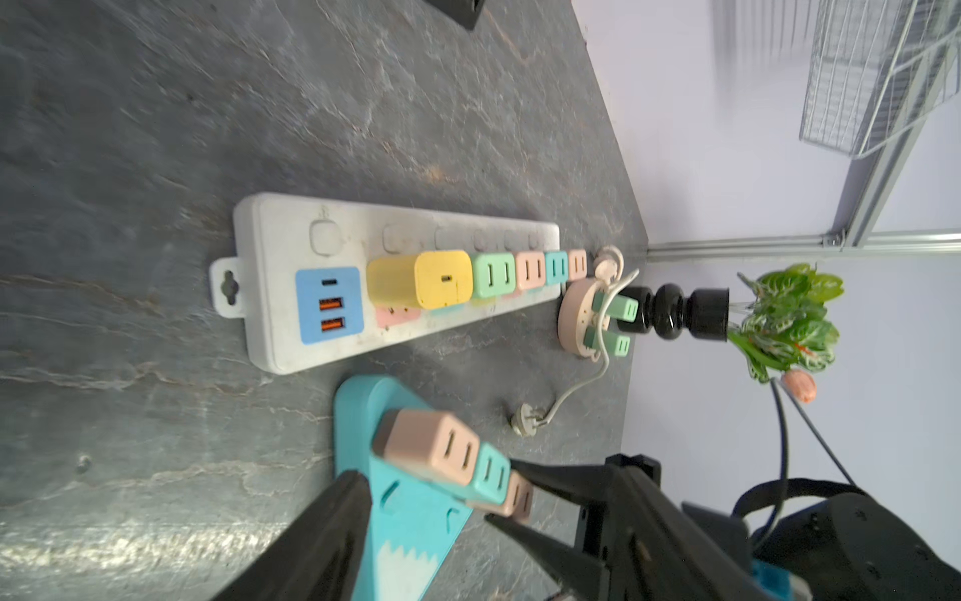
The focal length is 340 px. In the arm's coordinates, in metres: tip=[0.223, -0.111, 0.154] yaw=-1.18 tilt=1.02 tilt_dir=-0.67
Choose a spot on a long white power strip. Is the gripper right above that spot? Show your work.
Long white power strip: pixel (308, 243)
Going straight down, the gripper lands at: (484, 487)
Gap right in the image ≈ 0.009 m (measured parallel to the ground, though from here the point appears left of the landing spot)
Gap up in the image ≈ 0.072 m
Image right, in the arm's axes = (cos(yaw), sin(yaw)) = (cos(-1.18), sin(-1.18)) = (0.381, -0.925)
Image up, in the arm's axes = (-sin(yaw), cos(yaw)) = (0.925, 0.381)
Move = gap right × image right + gap up × image up = 0.009 × (0.381, -0.925) + 0.072 × (0.925, 0.381) = (0.070, 0.019) m
Goal = tip + move = (0.223, -0.111) + (0.070, 0.019) = (0.293, -0.092) m
Distance to move = √(0.070² + 0.019²) = 0.073 m
Lined up (within 0.02 m)? 0.073 ≥ 0.02, so no
